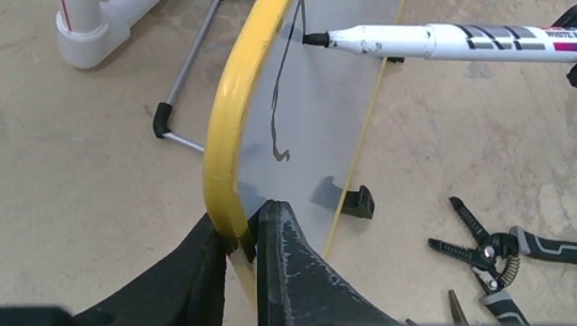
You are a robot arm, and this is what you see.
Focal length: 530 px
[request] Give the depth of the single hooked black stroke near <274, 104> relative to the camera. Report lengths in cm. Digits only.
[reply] 12.8
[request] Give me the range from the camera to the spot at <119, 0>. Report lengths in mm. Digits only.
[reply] 383
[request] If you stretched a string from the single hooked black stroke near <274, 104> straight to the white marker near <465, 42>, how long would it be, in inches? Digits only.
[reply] 2.2
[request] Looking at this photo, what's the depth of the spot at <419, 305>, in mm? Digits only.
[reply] 394
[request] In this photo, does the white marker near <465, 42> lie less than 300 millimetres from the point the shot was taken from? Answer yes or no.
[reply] yes
